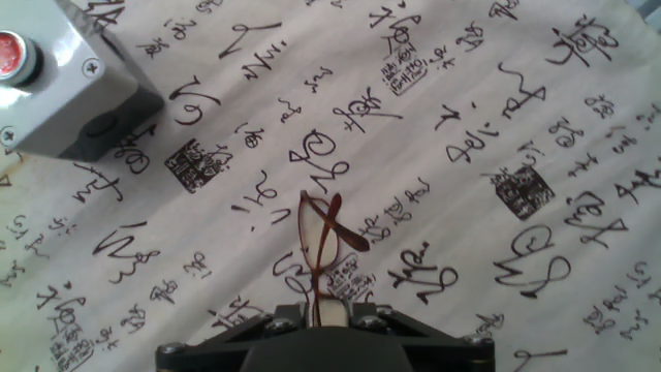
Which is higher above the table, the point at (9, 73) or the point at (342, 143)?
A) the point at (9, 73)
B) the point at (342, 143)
A
